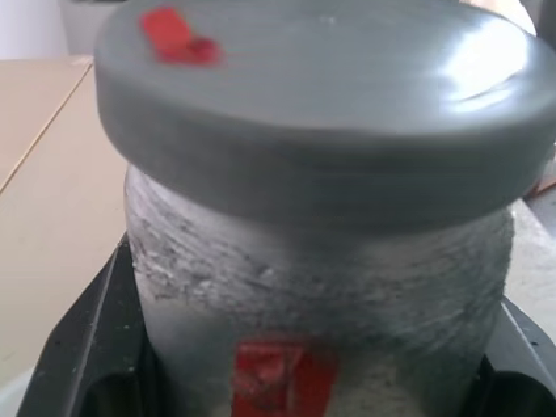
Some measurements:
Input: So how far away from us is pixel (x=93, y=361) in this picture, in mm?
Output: 59 mm
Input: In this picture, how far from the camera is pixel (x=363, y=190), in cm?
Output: 5.2 cm
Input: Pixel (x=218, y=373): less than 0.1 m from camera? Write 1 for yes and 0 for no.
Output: 1
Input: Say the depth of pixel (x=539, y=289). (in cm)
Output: 30.5 cm
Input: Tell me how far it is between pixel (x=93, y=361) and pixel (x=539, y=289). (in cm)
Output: 30.0 cm
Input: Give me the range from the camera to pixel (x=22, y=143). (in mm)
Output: 467 mm
